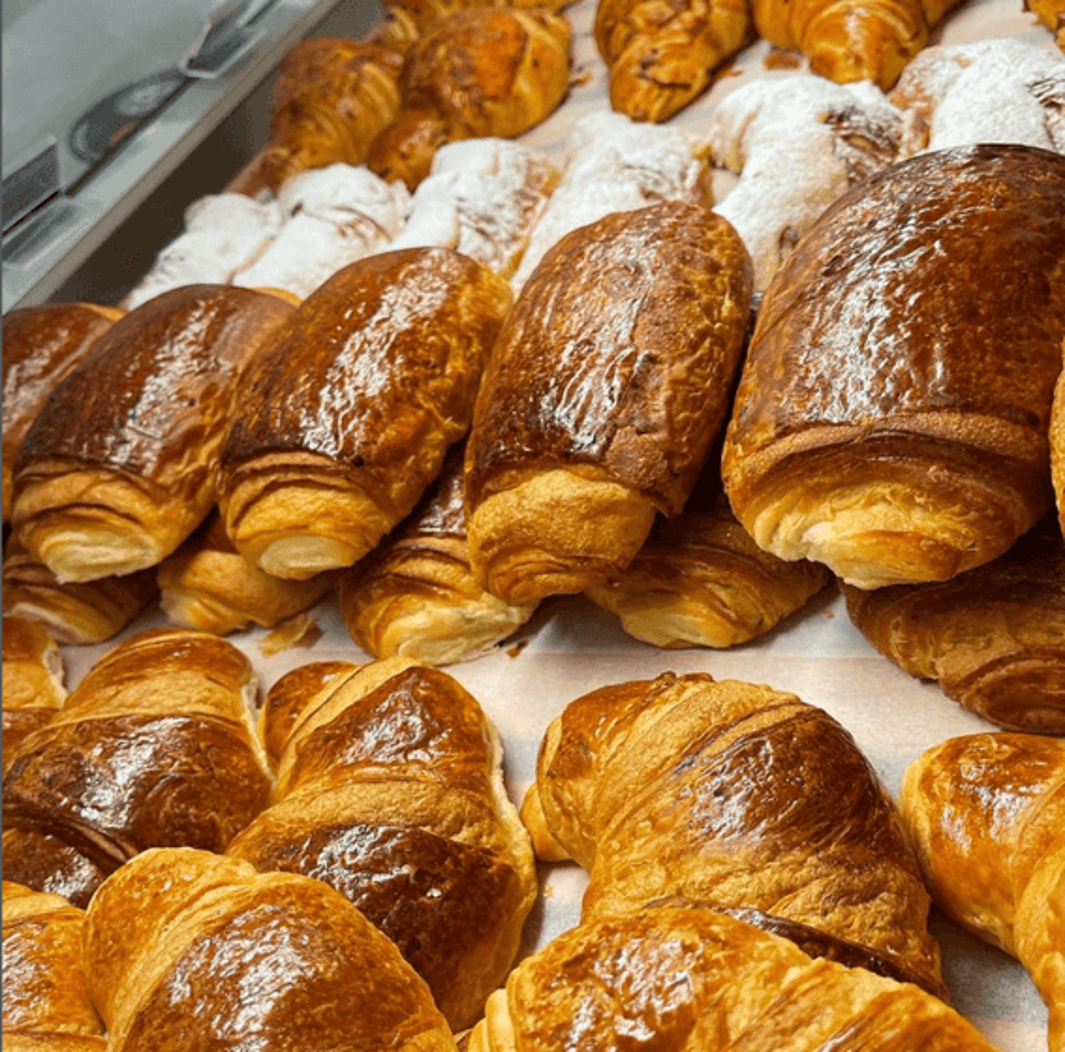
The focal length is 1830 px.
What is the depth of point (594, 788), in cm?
47.1
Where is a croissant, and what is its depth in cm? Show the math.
Pixel: (733, 812)
Endpoints: (545, 737), (928, 902)
Size in pixels = sqrt((928 - 545)**2 + (902 - 737)**2) = 417 px
True size ~ 10.0 cm
Distance from the camera = focal length * true size / size in pixels = 1830 * 10.0 / 417 = 43.9 cm
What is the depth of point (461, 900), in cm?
47.2
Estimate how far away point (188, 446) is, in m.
0.61
